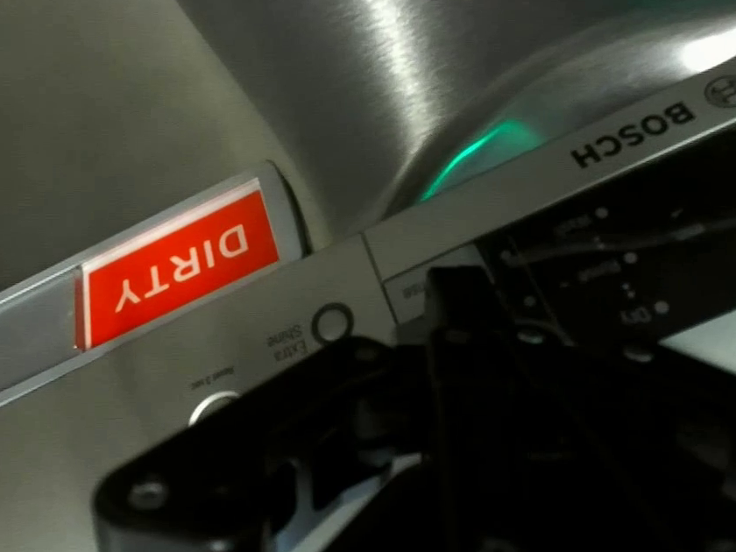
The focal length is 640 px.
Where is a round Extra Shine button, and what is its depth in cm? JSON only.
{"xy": [331, 322], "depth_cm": 18.9}
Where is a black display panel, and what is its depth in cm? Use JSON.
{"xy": [702, 207], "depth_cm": 17.0}
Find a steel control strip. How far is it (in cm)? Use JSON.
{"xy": [542, 179], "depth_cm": 18.7}
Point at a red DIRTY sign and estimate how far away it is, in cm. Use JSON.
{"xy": [180, 264], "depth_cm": 23.2}
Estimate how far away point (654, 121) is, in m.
0.18
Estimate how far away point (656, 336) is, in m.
0.16
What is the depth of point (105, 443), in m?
0.20
